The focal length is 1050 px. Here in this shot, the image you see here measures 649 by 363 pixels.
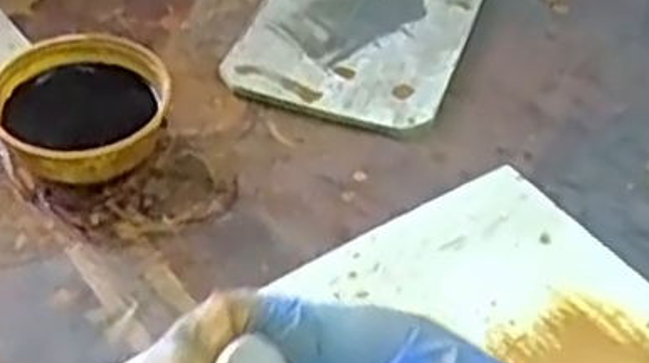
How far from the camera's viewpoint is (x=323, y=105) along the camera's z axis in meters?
0.732

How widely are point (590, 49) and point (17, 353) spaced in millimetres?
464

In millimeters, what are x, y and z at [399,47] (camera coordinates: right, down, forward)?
(54, -97, 762)

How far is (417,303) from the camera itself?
24.19 inches

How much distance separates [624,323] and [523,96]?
19.7cm

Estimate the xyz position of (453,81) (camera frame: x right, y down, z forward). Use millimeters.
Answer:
(92, -72, 751)

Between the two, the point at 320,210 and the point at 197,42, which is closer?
the point at 320,210

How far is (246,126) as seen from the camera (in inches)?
28.44

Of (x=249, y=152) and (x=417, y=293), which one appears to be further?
(x=249, y=152)

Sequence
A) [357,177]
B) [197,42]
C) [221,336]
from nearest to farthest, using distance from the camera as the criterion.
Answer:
[221,336] → [357,177] → [197,42]

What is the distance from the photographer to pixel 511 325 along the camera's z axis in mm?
595

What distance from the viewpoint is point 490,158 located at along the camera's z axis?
0.714 meters

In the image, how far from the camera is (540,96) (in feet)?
2.430

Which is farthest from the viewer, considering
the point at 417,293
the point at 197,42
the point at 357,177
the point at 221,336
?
the point at 197,42

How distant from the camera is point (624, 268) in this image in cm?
63.7

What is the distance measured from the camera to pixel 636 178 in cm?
69.3

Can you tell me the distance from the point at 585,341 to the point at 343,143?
0.695 feet

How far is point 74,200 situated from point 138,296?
0.094m

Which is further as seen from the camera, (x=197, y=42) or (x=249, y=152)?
(x=197, y=42)

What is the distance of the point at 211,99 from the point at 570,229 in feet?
0.864

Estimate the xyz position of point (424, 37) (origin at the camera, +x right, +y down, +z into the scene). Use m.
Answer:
(0.074, -0.107, 0.777)

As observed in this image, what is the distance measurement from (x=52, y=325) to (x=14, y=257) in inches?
2.27

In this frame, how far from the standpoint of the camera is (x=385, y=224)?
63.7 centimetres
